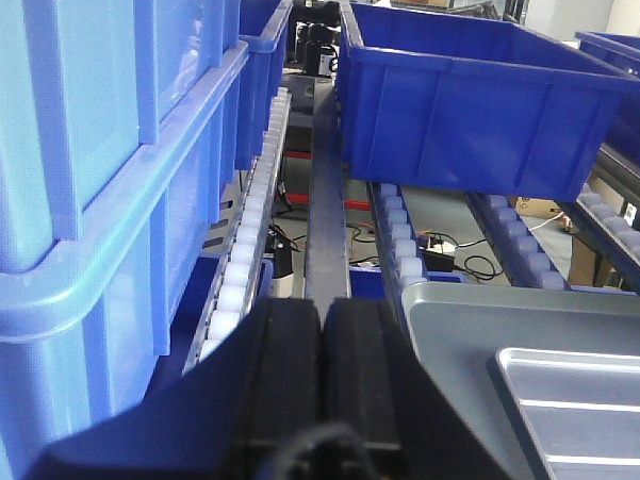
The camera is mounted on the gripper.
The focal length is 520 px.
depth to the grey tray at (461,331): 16 in.
larger camera distance point (74,267) or point (378,90): Point (378,90).
viewer distance to point (413,110): 25 in.
